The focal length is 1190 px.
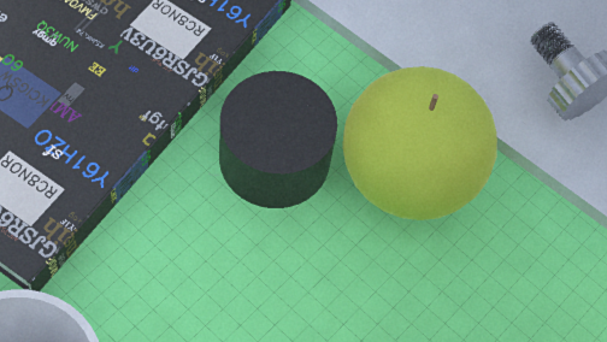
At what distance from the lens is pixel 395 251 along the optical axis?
0.56 metres

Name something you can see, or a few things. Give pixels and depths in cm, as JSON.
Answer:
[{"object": "cylinder", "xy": [276, 139], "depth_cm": 53.5}, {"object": "bolt", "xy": [576, 72], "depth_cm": 55.3}, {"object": "book", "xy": [51, 71], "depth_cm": 56.4}]

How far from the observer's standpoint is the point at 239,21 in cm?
58.5

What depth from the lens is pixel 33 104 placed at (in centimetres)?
55.6

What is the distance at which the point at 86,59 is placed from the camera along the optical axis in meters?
0.57

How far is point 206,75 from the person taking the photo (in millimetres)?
570

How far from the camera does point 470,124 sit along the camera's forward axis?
518 mm
